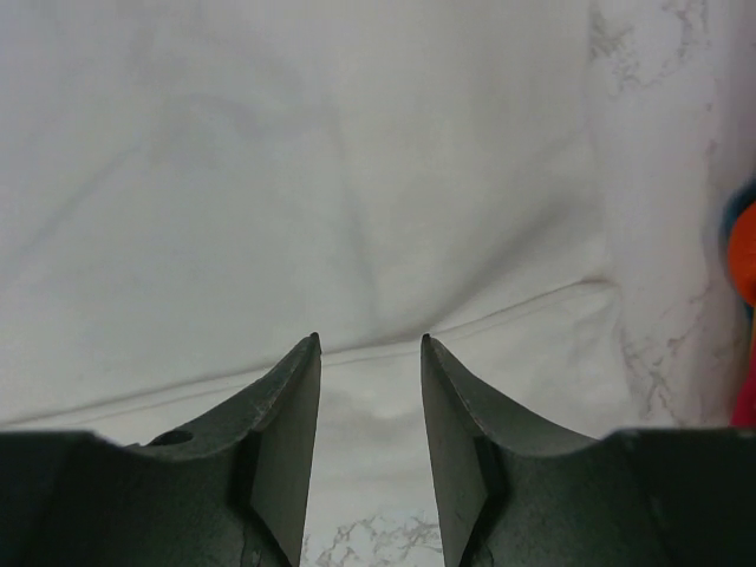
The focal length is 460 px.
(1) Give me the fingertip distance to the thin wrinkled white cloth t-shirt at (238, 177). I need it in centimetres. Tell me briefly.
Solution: Close to 11.5 centimeters.
